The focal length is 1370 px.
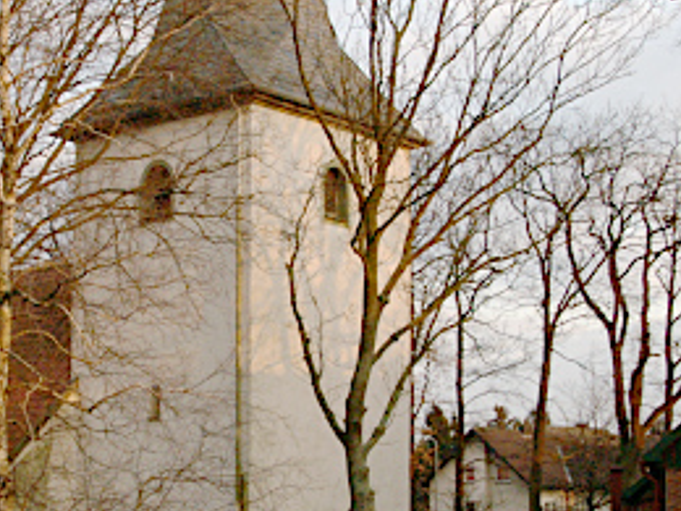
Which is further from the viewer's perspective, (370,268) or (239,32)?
(239,32)

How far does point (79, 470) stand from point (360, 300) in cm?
658

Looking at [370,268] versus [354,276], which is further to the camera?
[354,276]

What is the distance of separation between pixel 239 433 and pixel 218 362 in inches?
56.7

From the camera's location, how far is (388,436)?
28.1m

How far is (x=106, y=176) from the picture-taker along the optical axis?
89.4 feet

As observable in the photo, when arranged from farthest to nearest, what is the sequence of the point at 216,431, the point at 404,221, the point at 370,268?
the point at 404,221
the point at 216,431
the point at 370,268

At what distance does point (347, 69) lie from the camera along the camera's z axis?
24887mm

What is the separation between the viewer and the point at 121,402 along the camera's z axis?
87.7ft

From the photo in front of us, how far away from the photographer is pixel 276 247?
25912 millimetres

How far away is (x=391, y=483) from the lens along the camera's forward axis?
1099 inches

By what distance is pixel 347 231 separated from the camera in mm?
27444

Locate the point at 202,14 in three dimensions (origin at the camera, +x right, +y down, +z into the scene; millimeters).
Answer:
(-1725, -3010, 16980)

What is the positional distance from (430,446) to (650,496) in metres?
31.1

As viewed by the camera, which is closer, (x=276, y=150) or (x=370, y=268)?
(x=370, y=268)

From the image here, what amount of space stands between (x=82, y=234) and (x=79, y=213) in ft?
20.3

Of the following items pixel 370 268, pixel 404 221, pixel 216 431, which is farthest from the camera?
pixel 404 221

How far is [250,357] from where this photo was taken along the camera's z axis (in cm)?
2512

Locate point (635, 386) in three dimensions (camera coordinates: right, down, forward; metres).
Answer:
(8.40, 3.77, 40.25)

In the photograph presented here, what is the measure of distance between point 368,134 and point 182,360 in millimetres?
7573

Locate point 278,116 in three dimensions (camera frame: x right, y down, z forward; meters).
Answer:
(-1.19, -2.65, 26.11)

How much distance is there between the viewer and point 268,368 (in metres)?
25.6

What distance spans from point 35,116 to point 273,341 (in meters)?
12.2
